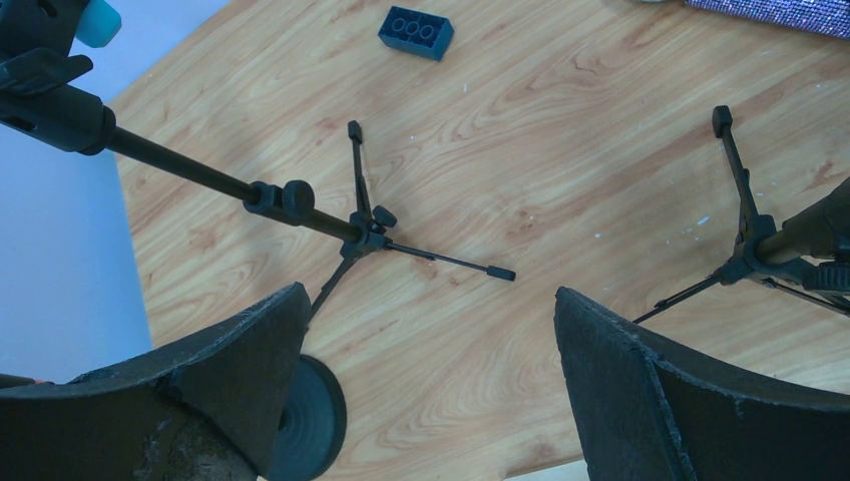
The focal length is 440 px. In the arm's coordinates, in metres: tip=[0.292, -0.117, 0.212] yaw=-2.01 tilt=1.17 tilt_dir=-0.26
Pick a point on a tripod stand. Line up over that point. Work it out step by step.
Tripod stand: pixel (766, 261)
Spot straight below the gripper: (531, 327)
Gap right in the image ≈ 0.128 m
Gap up in the image ≈ 0.022 m
Image right, in the arm's axes = (cos(yaw), sin(yaw)) = (cos(-2.01), sin(-2.01)) = (-0.425, -0.905)
Image up, in the arm's axes = (-sin(yaw), cos(yaw)) = (0.905, -0.425)
Move = gap right × image right + gap up × image up = 0.128 × (-0.425, -0.905) + 0.022 × (0.905, -0.425) = (-0.034, -0.125) m
New position = tip + move = (0.292, -0.117) + (-0.034, -0.125) = (0.258, -0.242) m
Distance to move = √((-0.034)² + (-0.125)²) = 0.130 m
Lined up already (within 0.02 m)? 0.130 ≥ 0.02, so no
